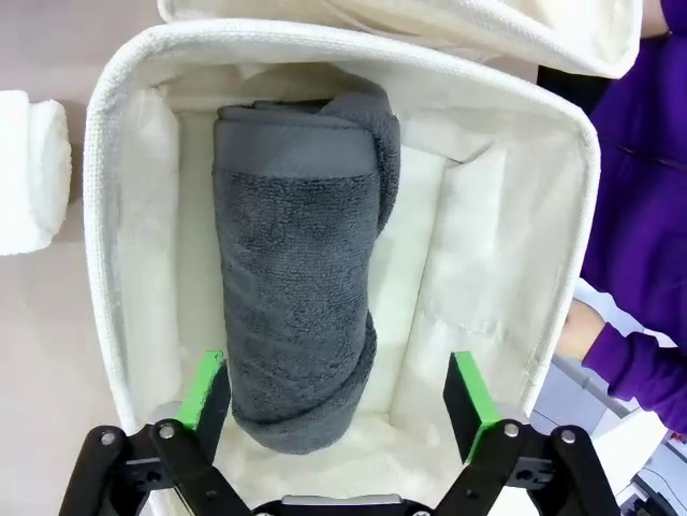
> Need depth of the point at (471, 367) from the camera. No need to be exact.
~125 millimetres.
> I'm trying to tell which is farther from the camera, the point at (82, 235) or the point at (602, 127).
The point at (602, 127).
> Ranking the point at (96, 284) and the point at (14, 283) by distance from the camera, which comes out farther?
The point at (14, 283).
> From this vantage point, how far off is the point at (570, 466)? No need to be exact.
~76 millimetres.
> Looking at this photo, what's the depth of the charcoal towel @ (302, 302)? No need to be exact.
~184 millimetres.
